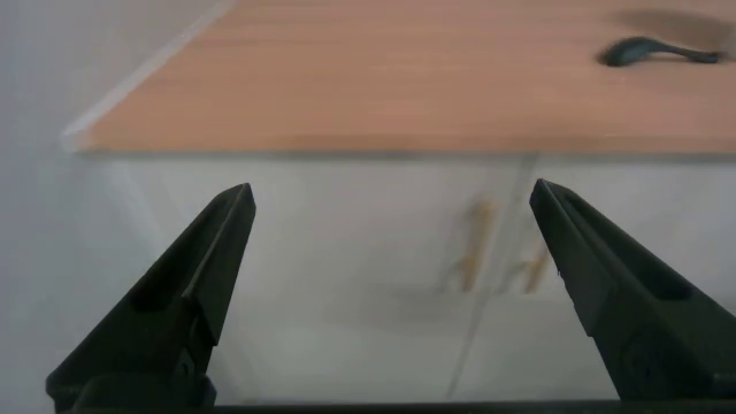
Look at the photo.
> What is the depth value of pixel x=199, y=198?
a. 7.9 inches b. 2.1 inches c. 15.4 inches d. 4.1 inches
c
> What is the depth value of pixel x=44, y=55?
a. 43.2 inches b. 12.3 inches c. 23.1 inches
b
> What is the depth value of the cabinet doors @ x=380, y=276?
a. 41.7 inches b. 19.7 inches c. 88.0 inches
b
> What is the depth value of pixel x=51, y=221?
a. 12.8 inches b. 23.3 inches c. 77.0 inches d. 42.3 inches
a
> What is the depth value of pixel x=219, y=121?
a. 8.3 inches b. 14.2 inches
b
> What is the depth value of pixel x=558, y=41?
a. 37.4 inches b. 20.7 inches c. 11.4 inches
b
